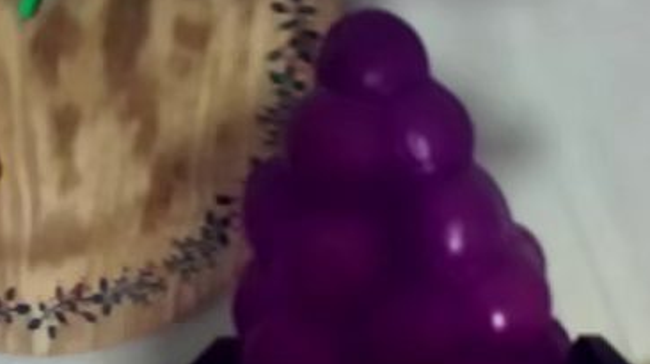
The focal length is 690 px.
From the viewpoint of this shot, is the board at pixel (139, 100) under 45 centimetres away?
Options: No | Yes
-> Yes
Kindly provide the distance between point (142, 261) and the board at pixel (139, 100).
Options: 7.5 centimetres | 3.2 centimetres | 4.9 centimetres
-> 7.5 centimetres
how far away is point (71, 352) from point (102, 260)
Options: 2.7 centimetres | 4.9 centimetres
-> 4.9 centimetres
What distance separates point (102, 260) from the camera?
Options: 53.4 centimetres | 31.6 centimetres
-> 31.6 centimetres
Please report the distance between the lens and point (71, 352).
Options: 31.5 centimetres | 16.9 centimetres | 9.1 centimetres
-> 31.5 centimetres
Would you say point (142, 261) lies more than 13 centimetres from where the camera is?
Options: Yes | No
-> Yes
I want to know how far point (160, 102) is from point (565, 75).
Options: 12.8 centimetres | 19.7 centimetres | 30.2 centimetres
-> 19.7 centimetres
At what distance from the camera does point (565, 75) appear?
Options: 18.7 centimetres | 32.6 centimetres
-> 32.6 centimetres
